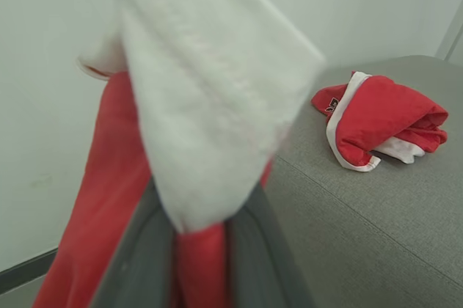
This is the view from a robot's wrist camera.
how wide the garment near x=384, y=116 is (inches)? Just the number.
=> 6.0
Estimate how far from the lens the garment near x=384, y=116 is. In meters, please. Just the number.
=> 0.473
